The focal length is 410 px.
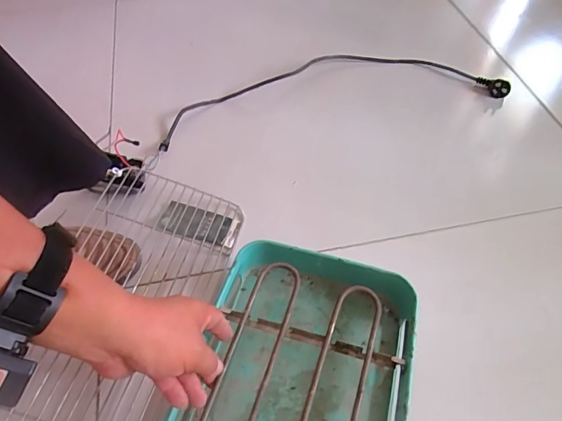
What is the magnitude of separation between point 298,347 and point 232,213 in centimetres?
22.9

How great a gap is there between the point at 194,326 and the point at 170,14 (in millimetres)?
1008

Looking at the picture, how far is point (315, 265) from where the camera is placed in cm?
51.3

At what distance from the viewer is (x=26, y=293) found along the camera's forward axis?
0.273m

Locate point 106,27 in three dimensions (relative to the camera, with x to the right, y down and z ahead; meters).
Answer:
(-0.435, -0.457, 1.032)

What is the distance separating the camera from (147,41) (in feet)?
3.827

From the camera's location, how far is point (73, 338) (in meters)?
0.301

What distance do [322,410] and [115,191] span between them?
43.6 cm

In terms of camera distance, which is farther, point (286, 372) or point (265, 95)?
point (265, 95)

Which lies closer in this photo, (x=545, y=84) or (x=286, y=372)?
(x=286, y=372)

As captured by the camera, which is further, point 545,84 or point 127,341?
point 545,84

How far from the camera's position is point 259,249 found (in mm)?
518

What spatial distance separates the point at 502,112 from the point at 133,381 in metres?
0.743

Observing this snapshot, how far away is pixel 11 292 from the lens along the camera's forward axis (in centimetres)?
27.0

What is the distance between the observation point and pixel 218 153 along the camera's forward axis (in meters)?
0.765

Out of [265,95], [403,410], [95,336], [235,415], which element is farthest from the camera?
[265,95]

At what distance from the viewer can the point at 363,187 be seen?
0.753 m

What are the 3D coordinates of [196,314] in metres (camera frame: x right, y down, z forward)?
(-0.073, 0.090, 0.357)

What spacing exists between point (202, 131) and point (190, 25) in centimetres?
51.6

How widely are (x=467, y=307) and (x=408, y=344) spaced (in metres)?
0.177

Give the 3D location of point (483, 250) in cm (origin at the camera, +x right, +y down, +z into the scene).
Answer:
(29.0, 5.7, 59.1)

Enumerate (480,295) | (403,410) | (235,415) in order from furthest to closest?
(480,295) → (235,415) → (403,410)

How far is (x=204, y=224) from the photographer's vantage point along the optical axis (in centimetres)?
61.9
